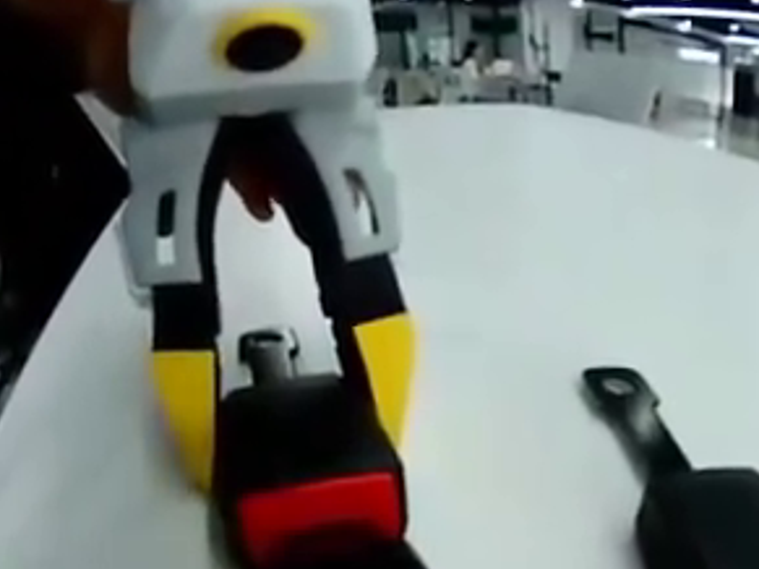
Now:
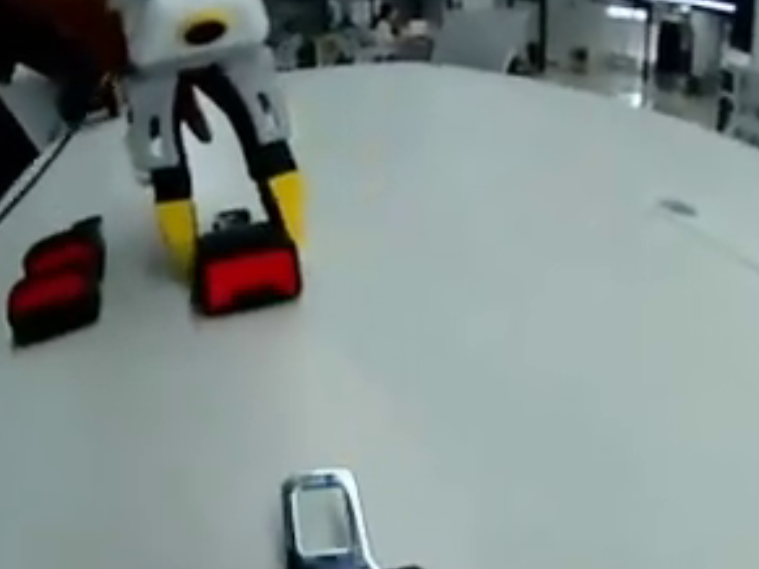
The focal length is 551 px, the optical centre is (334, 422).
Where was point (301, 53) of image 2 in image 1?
[385, 91]
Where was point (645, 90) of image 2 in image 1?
[719, 136]
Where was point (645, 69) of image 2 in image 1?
[720, 114]
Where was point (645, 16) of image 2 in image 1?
[718, 59]
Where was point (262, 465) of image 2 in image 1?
out of view
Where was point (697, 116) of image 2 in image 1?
out of view
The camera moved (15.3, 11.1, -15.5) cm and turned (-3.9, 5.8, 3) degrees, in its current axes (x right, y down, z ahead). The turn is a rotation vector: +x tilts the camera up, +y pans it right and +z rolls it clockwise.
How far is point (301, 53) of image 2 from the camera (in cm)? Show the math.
Same point in image 1: (385, 91)
Lens distortion: too large to triangulate
Depth ≈ 461.8 cm
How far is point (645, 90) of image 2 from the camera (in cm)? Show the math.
Same point in image 1: (719, 136)
Lens distortion: too large to triangulate
Depth ≈ 434.4 cm
